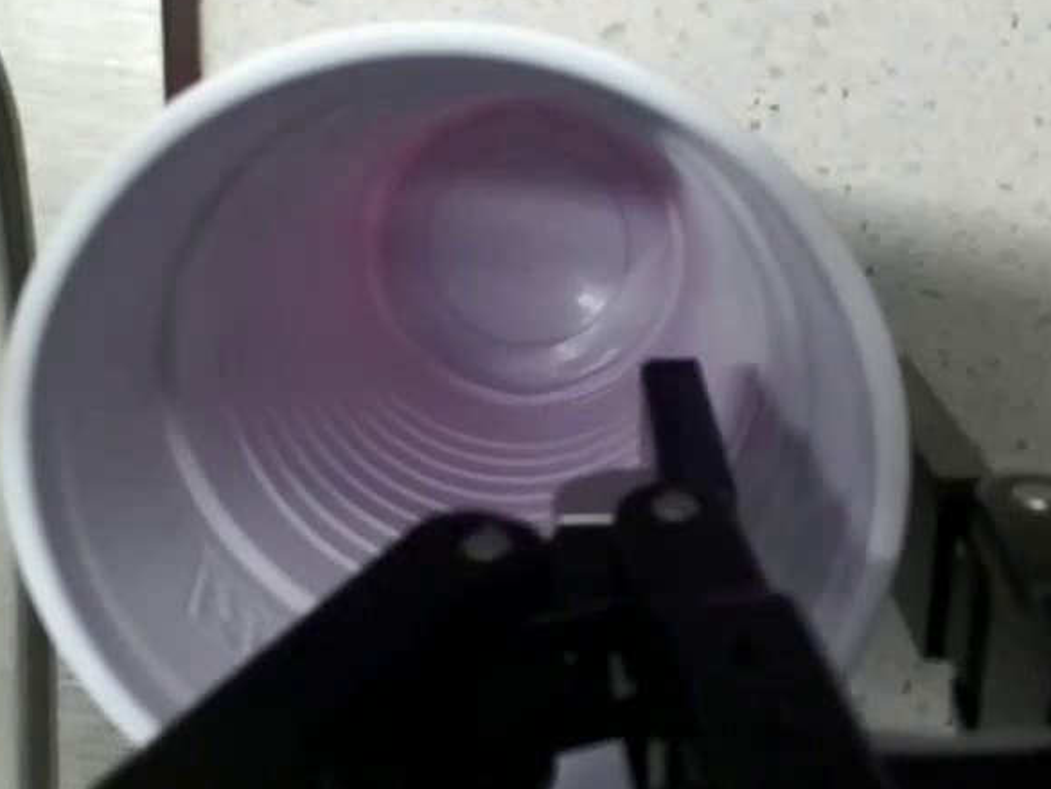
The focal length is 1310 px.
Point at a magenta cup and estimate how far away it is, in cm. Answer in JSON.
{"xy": [435, 218], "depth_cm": 24.0}
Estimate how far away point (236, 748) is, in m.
0.095
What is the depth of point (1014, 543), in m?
0.117
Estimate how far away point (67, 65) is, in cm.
24.2
